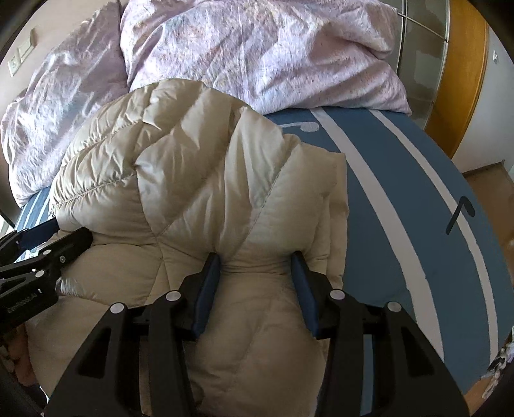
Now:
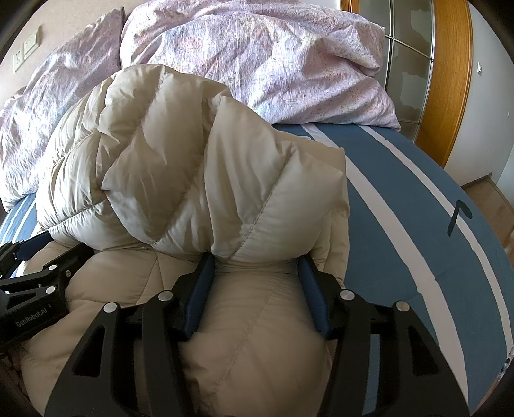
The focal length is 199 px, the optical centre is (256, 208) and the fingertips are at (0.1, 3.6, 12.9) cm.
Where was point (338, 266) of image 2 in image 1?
[337, 266]
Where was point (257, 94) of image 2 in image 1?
[264, 80]
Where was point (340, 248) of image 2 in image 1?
[339, 248]
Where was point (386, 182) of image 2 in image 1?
[391, 173]
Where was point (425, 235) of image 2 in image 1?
[423, 232]
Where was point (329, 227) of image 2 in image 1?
[328, 225]
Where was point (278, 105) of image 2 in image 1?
[285, 91]
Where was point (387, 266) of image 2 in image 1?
[381, 263]
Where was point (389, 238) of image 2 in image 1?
[386, 235]
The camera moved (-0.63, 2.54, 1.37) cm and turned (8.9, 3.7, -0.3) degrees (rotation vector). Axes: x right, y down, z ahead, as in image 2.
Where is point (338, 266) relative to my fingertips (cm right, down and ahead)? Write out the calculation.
In image 1: (337, 266)
Lens distortion: small
Corrected for the turn = (337, 266) rotated by (-8.9, -3.7, 0.3) degrees = (326, 300)
Disparity in y = 300 - 266 = 34 px
Pixels from centre = 300 - 208 = 92 px
Depth = (focal length * move down - pixels from centre * move ahead) / disparity = (199 * 2.54 - 92 * 1.37) / 34 = (505.46 - 126.04) / 34 = 379.42 / 34 = 11.2 cm
Right of the camera ≈ 5.0 cm
Down from the camera ≈ 3.6 cm
From the fingertips = (right, down, depth) - fingertips = (5.0, 3.6, 11.2) - (0.1, 3.6, 12.9) = (4.9, 0.0, -1.7) cm
Between the fingers? maybe
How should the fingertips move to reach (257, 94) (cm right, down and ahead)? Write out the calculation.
In image 1: (264, 80)
Lens distortion: too large to triangulate
Depth by eye ≈ 28.3 cm
Right of the camera ≈ 0.1 cm
Down from the camera ≈ -18.4 cm
From the fingertips = (right, down, depth) - fingertips = (0.1, -18.4, 28.3) - (0.1, 3.6, 12.9) = (0.0, -22.0, 15.4) cm
Between the fingers? no
